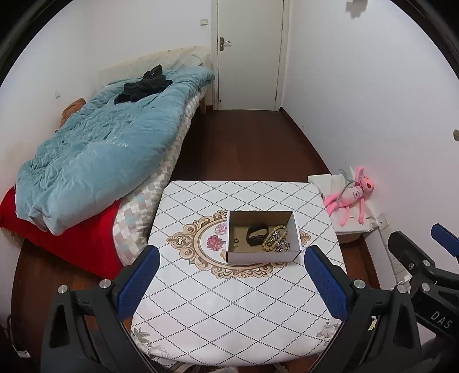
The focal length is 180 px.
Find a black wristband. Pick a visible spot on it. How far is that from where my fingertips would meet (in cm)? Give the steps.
Where the fingertips would meet: at (230, 240), depth ≈ 13.1 cm
Black wristband: at (255, 240), depth ≈ 44.7 cm
Forward = object depth - fingertip depth = 44.7 - 13.1 = 31.6 cm
Right of the fingertips ≈ 6.5 cm
Down from the fingertips ≈ 8.4 cm
Total distance = √(forward² + right² + down²) = √(31.6² + 6.5² + 8.4²) = 33.3 cm
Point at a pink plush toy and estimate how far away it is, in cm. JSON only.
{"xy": [364, 187], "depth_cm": 76.6}
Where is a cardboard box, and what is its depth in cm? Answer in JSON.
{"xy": [244, 254], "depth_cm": 38.7}
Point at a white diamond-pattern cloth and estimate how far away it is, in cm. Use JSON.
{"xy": [201, 312], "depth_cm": 34.0}
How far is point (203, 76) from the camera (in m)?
1.427
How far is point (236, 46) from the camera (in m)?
1.576
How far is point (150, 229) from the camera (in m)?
0.545
